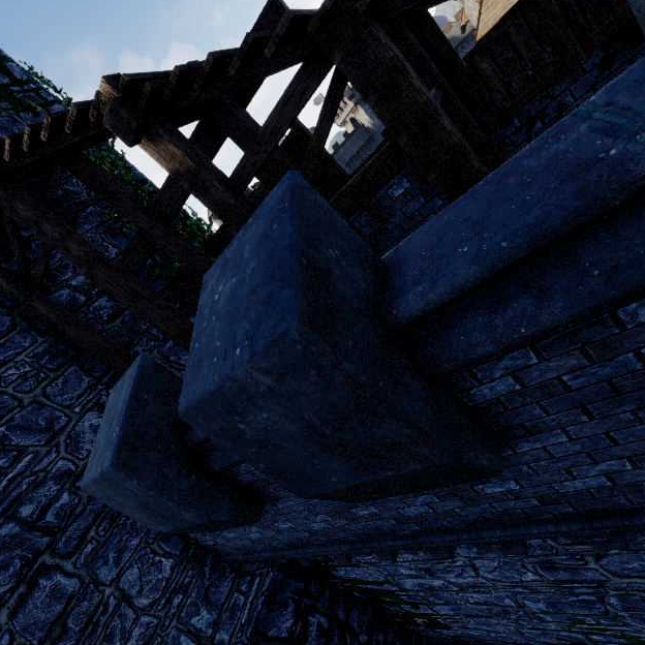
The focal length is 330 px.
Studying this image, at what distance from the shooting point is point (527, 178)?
1809 mm

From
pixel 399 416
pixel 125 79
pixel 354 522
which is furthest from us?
pixel 354 522

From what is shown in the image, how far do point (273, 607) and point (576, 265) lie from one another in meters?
8.53

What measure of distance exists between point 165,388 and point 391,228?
4.28 m

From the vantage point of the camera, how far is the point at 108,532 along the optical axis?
18.9 ft

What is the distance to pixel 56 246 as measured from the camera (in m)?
4.86

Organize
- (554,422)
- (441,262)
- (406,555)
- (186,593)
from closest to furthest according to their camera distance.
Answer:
(441,262) < (554,422) < (406,555) < (186,593)

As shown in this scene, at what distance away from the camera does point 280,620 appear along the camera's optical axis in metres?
6.75

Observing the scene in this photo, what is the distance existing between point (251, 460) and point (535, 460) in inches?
81.8

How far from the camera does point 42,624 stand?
4859mm

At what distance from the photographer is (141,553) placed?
19.4ft

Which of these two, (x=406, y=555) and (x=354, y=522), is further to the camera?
(x=406, y=555)

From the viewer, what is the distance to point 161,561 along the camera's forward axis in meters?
6.06

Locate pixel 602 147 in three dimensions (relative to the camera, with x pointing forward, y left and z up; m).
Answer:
(1.48, -1.25, 0.78)

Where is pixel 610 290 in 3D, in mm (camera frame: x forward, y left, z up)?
(1479, -1280, 141)

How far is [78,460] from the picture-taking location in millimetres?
5895

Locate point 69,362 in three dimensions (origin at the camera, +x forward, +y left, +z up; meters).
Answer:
(6.43, 4.94, -0.78)

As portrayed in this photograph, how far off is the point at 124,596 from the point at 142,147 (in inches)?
274

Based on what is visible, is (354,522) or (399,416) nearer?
(399,416)

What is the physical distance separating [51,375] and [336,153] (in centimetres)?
7072

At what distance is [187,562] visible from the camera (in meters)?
6.30

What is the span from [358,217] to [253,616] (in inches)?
317

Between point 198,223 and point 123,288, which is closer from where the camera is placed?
point 123,288
